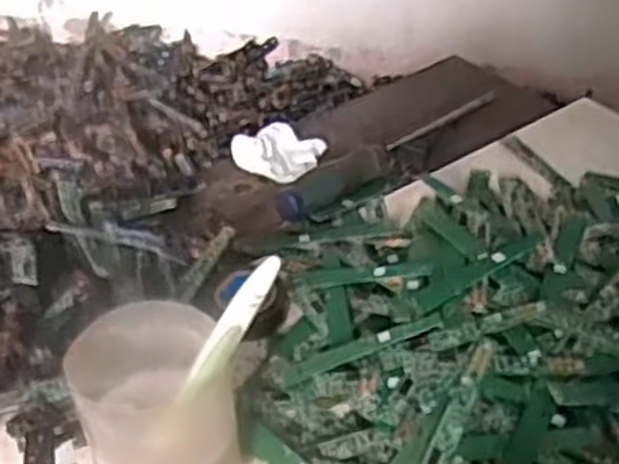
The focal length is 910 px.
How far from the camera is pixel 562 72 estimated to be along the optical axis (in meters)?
1.377

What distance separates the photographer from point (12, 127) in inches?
55.24

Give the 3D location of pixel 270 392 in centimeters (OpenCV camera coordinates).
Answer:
(-2.3, 9.3, 51.8)

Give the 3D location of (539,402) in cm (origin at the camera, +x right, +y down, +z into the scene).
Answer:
(12.3, 9.2, 48.8)

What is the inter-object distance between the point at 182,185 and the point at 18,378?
0.690ft

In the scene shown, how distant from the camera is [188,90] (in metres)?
1.433

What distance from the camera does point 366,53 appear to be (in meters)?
1.449

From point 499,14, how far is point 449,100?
662 mm

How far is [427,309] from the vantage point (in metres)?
0.525

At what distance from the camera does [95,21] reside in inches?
58.92

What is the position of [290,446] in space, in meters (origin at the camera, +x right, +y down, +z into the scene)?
(-0.011, 0.117, 0.485)

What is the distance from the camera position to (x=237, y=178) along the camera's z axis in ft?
2.289

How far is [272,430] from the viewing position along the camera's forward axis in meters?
0.495

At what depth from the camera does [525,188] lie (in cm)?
66.6
